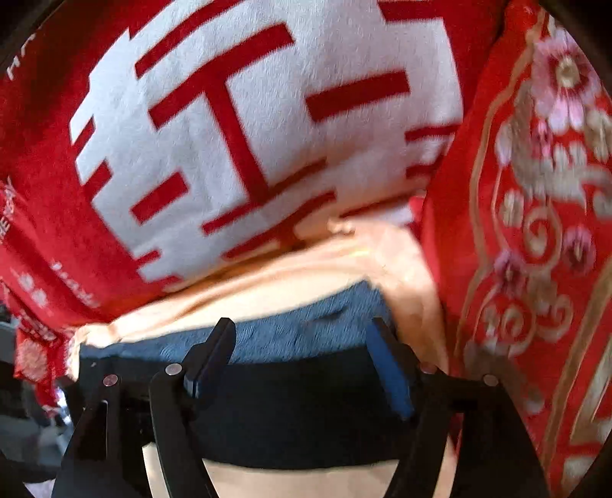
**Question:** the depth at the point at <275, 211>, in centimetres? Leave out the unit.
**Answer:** 18.6

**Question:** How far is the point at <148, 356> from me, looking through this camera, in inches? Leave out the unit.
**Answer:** 11.0

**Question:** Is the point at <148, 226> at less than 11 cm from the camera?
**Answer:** no

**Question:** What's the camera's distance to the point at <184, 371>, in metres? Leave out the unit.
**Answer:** 0.072

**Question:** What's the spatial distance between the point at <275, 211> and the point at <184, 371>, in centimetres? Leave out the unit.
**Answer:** 14.1

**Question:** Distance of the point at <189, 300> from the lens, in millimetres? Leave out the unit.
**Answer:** 274

